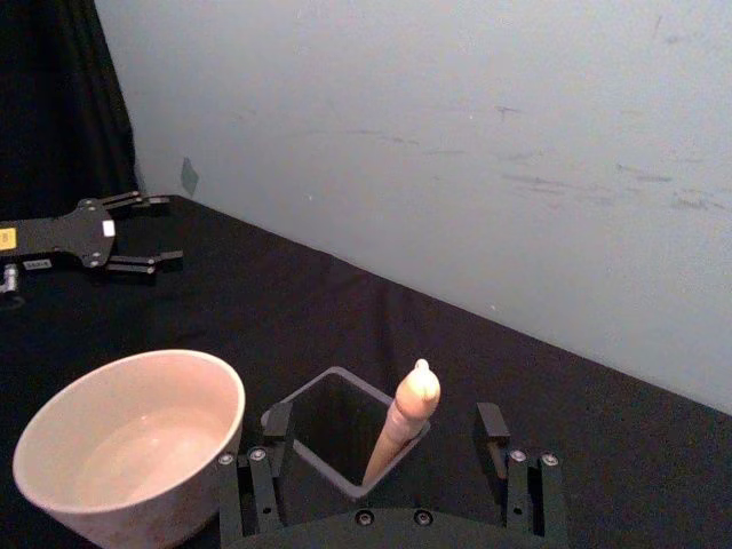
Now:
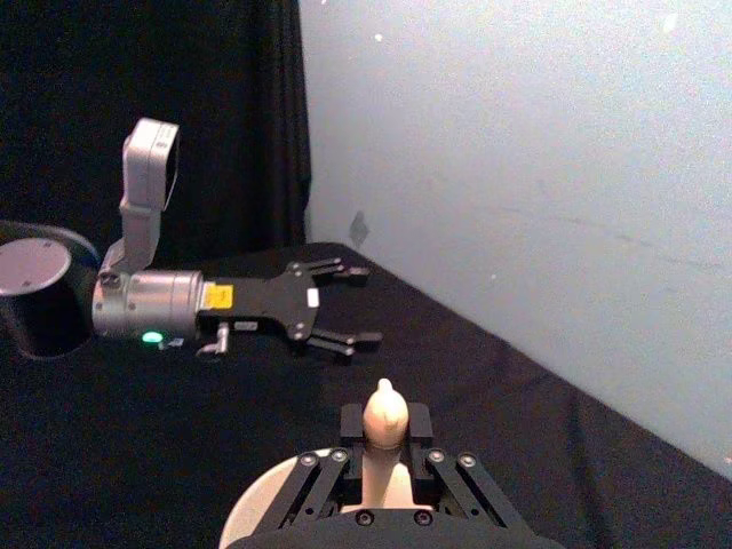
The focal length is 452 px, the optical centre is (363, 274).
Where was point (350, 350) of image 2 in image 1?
[151, 269]
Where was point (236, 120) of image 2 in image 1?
[25, 71]
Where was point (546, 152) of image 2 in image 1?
[329, 71]
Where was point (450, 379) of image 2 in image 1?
[275, 294]
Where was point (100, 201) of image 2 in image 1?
out of view
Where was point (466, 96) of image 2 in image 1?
[256, 24]
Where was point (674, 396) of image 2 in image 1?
[454, 269]
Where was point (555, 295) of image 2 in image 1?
[359, 204]
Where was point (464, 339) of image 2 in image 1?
[292, 260]
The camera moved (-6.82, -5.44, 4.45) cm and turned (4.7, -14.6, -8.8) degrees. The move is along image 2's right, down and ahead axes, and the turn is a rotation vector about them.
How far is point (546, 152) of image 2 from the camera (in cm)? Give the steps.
In image 1: (329, 71)
Lens distortion: small
Corrected for the turn = (329, 71) rotated by (-4.7, 14.6, 8.8) degrees = (473, 116)
Disparity in x = 473 - 546 = -73 px
Pixels from centre = 473 - 363 = 110 px
Depth = (focal length · move right - pixels from centre · move ahead) / disparity = (452 · (-6.82) - 110 · 4.45) / (-73) = (-3082.64 - 489.5) / (-73) = -3572.14 / (-73) = 48.9 cm
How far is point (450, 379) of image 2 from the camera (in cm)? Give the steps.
In image 1: (275, 294)
Lens distortion: small
Corrected for the turn = (275, 294) rotated by (-4.7, 14.6, 8.8) degrees = (386, 326)
Disparity in x = 386 - 450 = -64 px
Pixels from centre = 386 - 363 = 23 px
Depth = (focal length · move right - pixels from centre · move ahead) / disparity = (452 · (-6.82) - 23 · 4.45) / (-64) = (-3082.64 - 102.35) / (-64) = -3184.99 / (-64) = 49.8 cm
